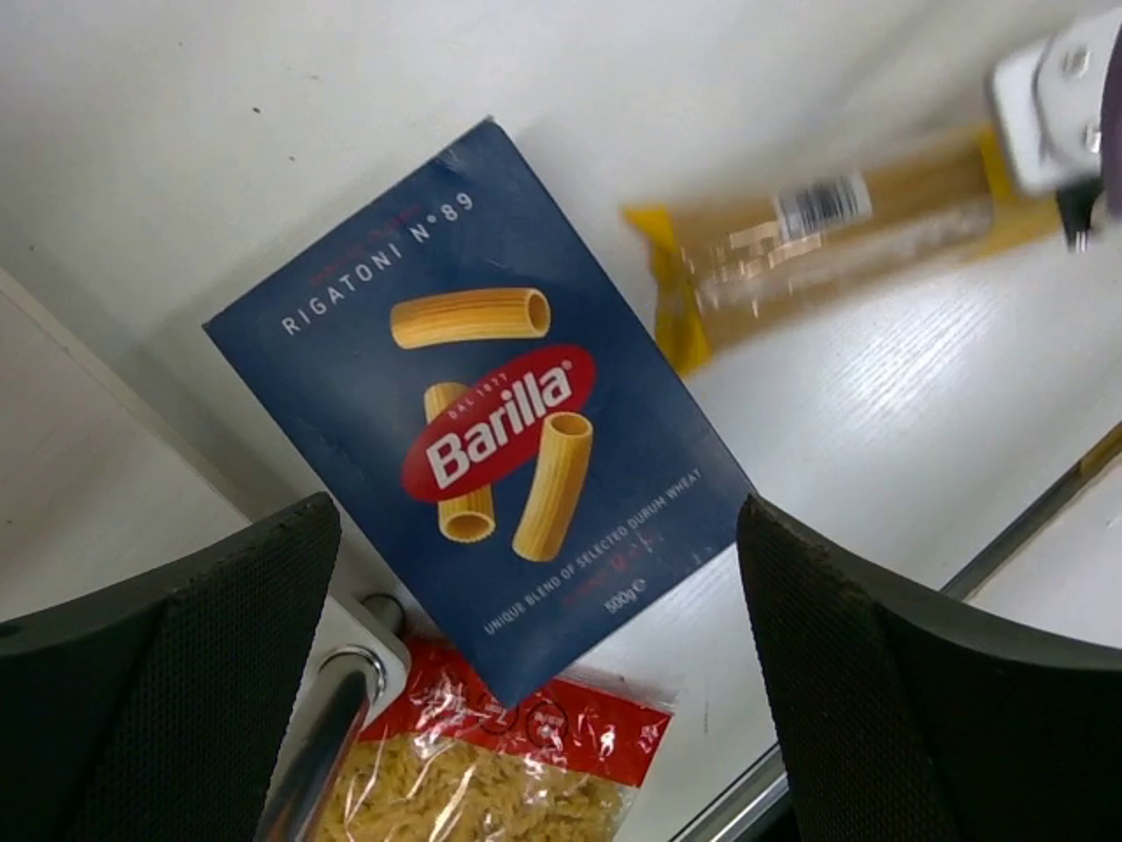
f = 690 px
Planning a pinch grasp: is the box seen at column 446, row 355 narrower than the 0.19 m finger gap?
Yes.
Depth to the box seen at column 446, row 355, please. Round it.
0.27 m.
Okay, and how long is the box seen at column 446, row 355? Round it.
0.19 m.
Let me know the depth of the spaghetti bag seen at column 449, row 767. Round it.
0.33 m.
